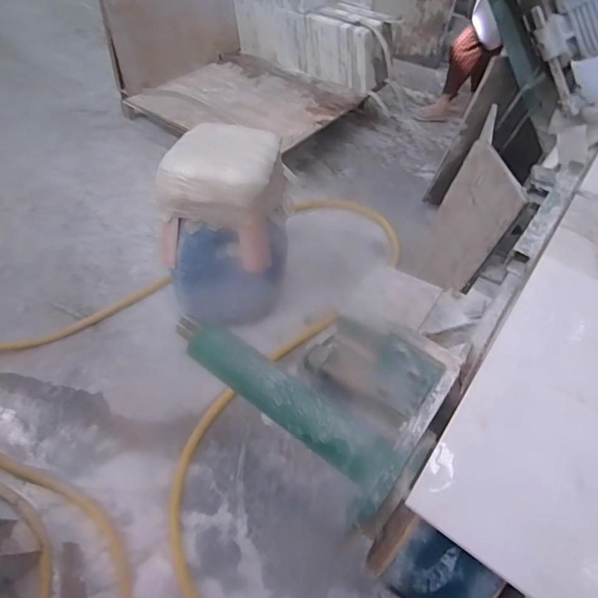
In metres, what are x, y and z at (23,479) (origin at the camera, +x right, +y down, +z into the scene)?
(-0.775, 0.503, 1.242)

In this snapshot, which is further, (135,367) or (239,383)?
(135,367)

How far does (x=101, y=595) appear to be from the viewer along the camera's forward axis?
1.088 m

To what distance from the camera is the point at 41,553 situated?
1131mm

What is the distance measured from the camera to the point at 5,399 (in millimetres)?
1384

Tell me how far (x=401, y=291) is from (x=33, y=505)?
1.152 meters

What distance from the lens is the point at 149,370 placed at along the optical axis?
1542 millimetres

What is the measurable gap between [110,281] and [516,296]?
1454mm

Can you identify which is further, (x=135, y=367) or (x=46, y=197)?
(x=46, y=197)

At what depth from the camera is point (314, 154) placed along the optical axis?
239.7 cm

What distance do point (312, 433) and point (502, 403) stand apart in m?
0.303

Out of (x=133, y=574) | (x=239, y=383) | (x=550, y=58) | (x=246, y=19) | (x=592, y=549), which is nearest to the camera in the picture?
(x=592, y=549)

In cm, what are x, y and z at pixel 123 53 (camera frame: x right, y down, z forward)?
(-83.8, -116.2, 206.9)

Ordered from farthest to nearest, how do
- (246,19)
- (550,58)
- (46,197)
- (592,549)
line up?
(246,19) > (46,197) > (550,58) > (592,549)

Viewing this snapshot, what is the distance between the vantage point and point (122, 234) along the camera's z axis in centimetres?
193.9

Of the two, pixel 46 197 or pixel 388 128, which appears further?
pixel 388 128

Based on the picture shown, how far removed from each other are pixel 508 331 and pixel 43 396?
135.5 centimetres

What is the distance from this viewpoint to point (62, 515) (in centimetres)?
120.8

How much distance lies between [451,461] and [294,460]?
0.749 m

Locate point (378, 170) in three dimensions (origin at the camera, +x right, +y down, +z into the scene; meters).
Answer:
(0.397, -0.665, 2.349)

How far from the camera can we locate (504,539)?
0.629 metres

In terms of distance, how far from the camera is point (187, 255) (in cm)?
140.1

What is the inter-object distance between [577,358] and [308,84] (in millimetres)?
2108
